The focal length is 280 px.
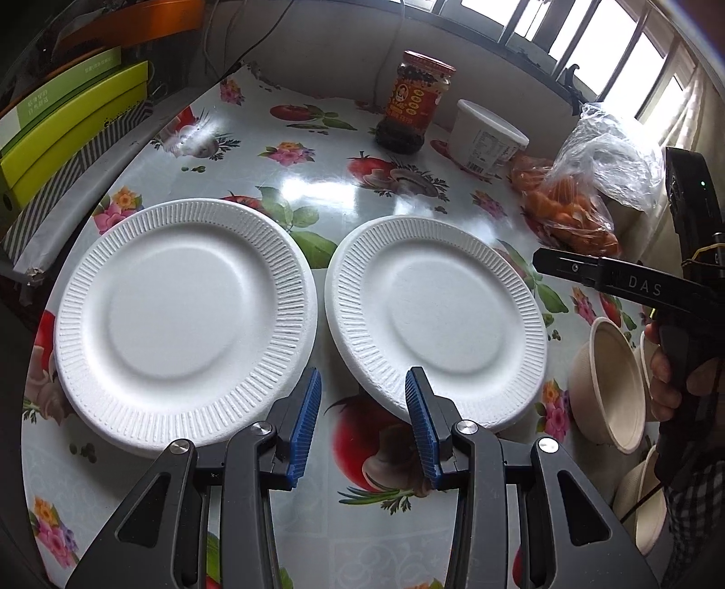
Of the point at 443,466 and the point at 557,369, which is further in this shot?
the point at 557,369

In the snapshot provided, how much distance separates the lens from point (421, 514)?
0.12 meters

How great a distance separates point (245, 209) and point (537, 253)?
21.6cm

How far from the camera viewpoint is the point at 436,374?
6.40 inches

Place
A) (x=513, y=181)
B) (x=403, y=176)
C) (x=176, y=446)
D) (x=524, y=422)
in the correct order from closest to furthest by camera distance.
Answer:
(x=176, y=446)
(x=524, y=422)
(x=403, y=176)
(x=513, y=181)

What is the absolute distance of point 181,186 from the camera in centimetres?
19.8

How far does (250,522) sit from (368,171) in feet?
0.98

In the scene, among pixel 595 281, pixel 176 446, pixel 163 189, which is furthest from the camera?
pixel 163 189

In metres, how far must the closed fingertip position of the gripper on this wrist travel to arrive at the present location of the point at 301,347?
0.04

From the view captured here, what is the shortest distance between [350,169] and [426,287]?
0.16 metres

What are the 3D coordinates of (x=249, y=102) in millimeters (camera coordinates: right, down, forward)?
(-161, -293, 302)

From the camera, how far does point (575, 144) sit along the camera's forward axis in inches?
10.04

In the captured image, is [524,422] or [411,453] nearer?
[411,453]

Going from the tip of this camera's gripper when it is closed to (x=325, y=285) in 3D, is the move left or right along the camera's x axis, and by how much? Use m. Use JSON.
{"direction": "left", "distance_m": 0.021}

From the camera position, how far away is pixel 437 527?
118 mm

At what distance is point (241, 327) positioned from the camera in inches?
5.99

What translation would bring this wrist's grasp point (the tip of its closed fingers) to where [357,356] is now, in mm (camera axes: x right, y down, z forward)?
(-1, -7, 15)

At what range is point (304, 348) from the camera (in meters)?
0.14

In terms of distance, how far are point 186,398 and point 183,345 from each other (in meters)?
0.03

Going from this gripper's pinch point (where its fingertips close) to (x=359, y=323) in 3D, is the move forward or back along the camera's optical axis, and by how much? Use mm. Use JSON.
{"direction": "forward", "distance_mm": 30}

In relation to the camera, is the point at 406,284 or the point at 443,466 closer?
the point at 443,466

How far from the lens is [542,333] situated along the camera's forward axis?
18.8 cm

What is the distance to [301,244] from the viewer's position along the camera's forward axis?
0.647 feet

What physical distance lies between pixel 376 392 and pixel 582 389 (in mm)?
174

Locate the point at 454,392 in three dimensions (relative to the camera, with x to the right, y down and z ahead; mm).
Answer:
(57, 54, 156)

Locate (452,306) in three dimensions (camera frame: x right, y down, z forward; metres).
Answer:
(0.067, 0.002, 0.196)

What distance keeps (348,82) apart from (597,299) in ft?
1.81
